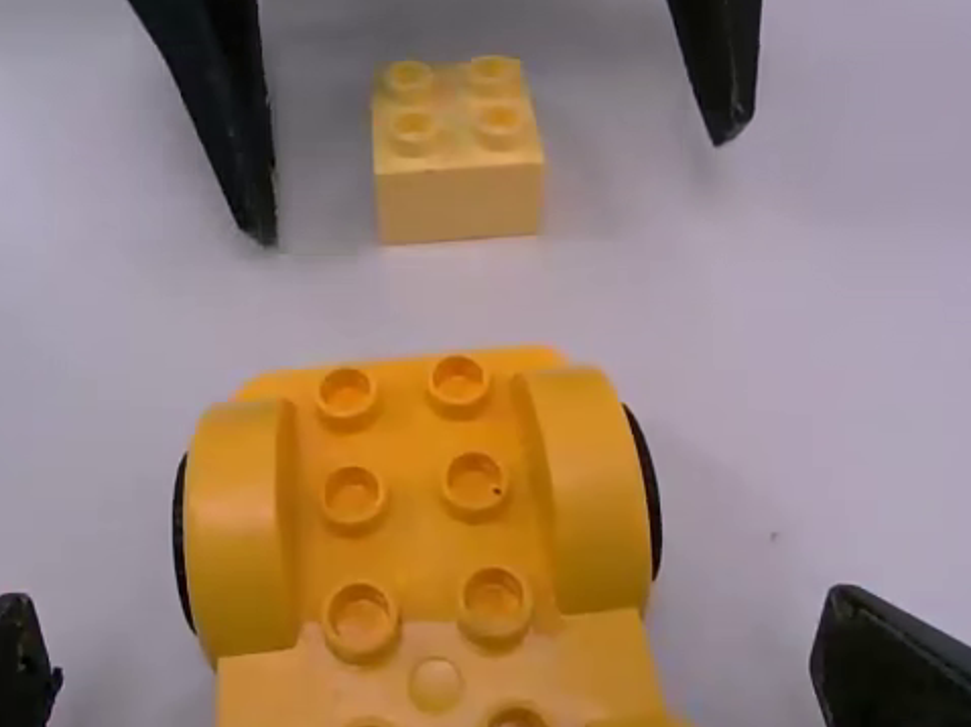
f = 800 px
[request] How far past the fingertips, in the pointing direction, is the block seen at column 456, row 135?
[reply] 8.4 centimetres
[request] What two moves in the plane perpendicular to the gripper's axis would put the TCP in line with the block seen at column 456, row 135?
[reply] 0.5 centimetres to the right; 4.3 centimetres up
